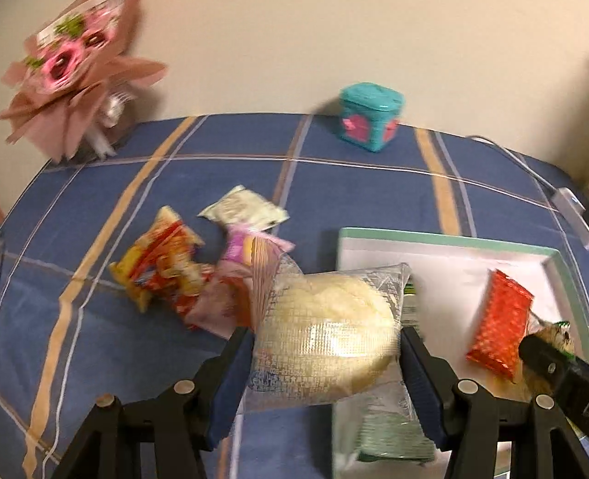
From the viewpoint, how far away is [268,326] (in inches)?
4.32

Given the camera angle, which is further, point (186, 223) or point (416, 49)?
point (416, 49)

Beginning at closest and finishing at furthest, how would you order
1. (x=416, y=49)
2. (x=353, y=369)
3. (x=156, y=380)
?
(x=353, y=369)
(x=156, y=380)
(x=416, y=49)

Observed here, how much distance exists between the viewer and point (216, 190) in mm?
350

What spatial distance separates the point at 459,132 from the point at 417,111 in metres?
0.097

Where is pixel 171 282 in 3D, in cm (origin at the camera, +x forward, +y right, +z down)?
(22.9, -10.8, 3.6)

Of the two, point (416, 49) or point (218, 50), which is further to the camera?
point (218, 50)

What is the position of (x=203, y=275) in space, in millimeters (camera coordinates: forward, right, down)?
(241, -82, 31)

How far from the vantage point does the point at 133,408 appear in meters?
0.063

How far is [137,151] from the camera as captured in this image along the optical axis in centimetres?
44.1

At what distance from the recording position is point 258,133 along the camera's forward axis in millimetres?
439

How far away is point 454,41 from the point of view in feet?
1.081

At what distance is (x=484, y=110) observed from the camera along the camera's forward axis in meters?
0.402

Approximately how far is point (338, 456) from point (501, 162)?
0.527m

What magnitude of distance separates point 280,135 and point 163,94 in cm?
28.5

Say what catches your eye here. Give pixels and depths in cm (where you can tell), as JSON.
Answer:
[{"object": "blue plaid desk", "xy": [361, 192], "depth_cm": 33.9}, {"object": "crinkly clear wrapper", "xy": [324, 335]}]

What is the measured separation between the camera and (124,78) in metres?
0.333

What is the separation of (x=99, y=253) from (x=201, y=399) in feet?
1.058
